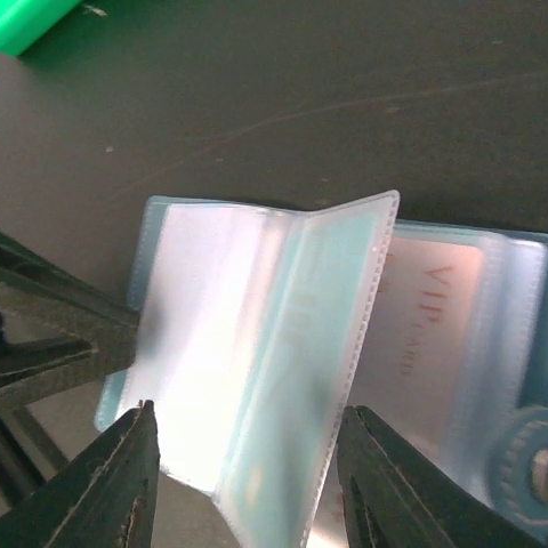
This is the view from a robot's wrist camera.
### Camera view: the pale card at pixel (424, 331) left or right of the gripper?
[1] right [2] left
1

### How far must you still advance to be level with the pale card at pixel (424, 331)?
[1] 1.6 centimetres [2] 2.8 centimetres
2

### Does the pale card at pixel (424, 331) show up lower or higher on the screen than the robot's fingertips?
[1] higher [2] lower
1

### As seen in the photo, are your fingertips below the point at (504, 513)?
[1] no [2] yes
1

